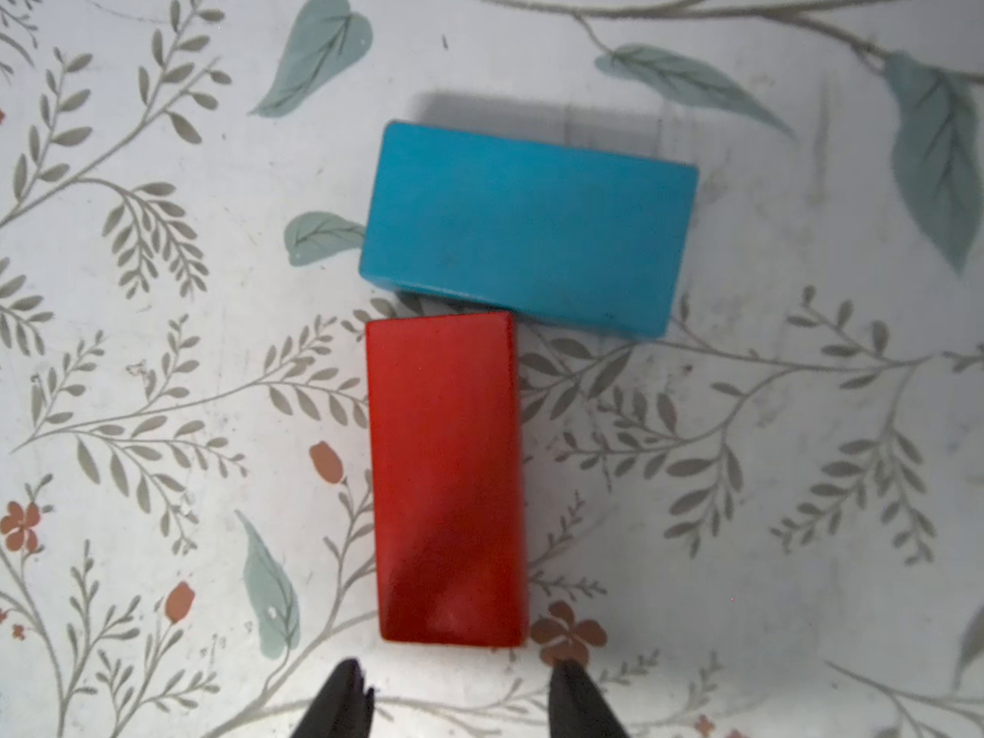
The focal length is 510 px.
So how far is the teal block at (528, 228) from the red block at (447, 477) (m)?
Straight line: 0.046 m.
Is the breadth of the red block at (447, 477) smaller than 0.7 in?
No
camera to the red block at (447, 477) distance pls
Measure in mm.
I'd say 96 mm.
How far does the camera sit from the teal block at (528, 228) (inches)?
It's roughly 3.8 in from the lens.
